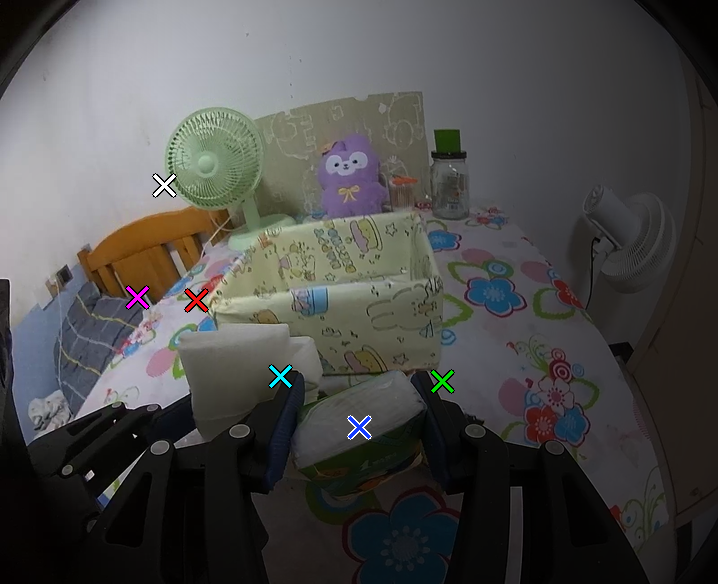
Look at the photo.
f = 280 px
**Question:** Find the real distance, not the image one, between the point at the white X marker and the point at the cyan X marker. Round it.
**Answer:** distance from the point at the white X marker to the point at the cyan X marker is roughly 34 inches

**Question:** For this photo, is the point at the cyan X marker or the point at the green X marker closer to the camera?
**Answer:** The point at the cyan X marker and the point at the green X marker differ in depth, and the closer of them is the point at the cyan X marker.

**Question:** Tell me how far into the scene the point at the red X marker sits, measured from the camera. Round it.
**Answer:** Seen from the camera, the point at the red X marker lies at a depth of 17 inches.

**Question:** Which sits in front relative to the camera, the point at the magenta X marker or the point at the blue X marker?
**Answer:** Measured from the camera, the closer of the point at the magenta X marker and the point at the blue X marker is the point at the blue X marker.

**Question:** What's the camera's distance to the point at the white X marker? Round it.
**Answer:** The point at the white X marker sits 25 inches from the camera.

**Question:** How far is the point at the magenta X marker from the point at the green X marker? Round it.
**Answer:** The distance separating the point at the magenta X marker and the point at the green X marker is roughly 45 inches.

